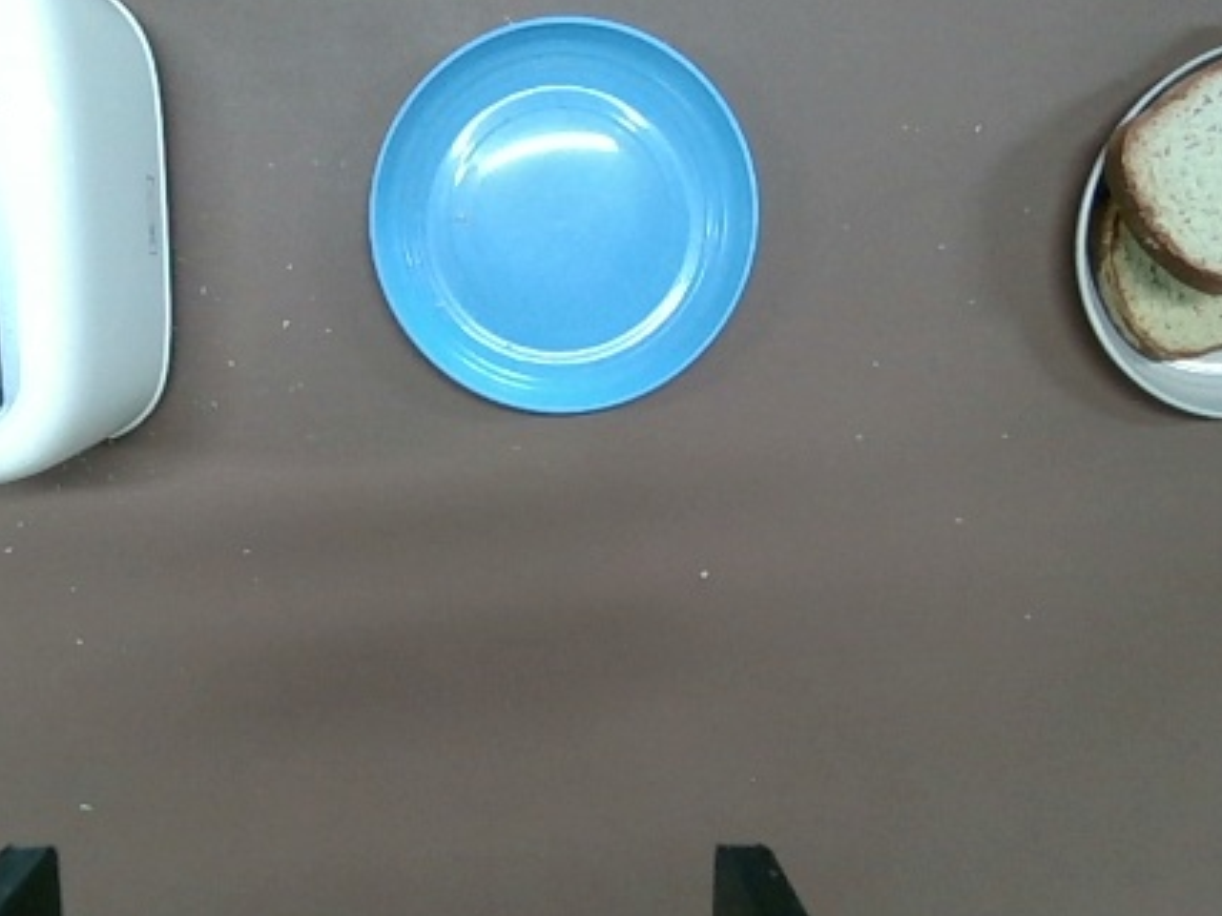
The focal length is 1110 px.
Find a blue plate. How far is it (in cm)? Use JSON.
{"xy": [562, 201], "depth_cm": 57.7}
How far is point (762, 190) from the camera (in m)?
0.588
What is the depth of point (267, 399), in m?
0.598
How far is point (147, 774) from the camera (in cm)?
63.5
